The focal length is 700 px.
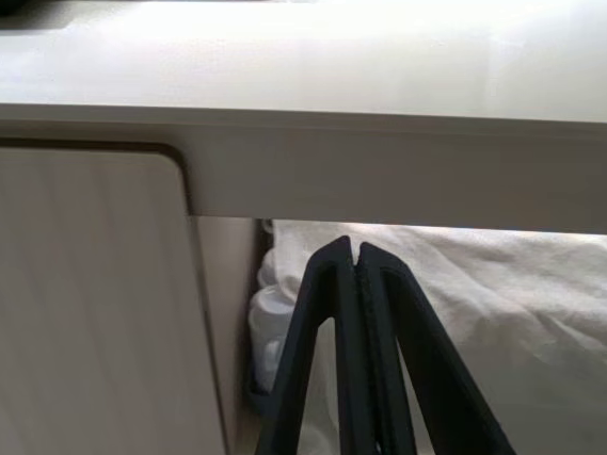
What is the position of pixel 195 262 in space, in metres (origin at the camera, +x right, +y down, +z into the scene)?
(-0.095, 0.032, 0.616)

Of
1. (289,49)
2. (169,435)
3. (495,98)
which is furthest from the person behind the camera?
(169,435)

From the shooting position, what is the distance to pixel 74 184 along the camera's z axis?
56.7 centimetres

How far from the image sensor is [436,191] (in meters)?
0.55

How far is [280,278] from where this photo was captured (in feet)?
2.74

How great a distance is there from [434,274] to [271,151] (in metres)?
0.36

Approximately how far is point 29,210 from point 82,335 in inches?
6.17

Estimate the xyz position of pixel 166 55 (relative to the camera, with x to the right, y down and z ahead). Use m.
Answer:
(-0.115, -0.142, 0.599)

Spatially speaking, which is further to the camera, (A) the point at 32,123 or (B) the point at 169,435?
(B) the point at 169,435

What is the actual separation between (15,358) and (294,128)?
0.41m

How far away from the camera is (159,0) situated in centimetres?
70.2

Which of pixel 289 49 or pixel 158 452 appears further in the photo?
pixel 158 452

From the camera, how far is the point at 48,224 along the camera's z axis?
59.6 cm

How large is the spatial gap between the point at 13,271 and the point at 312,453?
0.41 m

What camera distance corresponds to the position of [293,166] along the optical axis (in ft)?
1.81

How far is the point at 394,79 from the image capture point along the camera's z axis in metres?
0.56

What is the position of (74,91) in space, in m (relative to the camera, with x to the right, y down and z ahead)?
(-0.176, -0.104, 0.545)

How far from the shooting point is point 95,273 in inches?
24.83

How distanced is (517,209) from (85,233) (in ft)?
1.18

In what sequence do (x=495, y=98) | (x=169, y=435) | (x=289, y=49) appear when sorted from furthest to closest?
(x=169, y=435), (x=289, y=49), (x=495, y=98)

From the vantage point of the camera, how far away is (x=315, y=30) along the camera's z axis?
2.092 feet

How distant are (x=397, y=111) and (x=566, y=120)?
0.12 metres

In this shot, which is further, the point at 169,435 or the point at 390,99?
the point at 169,435
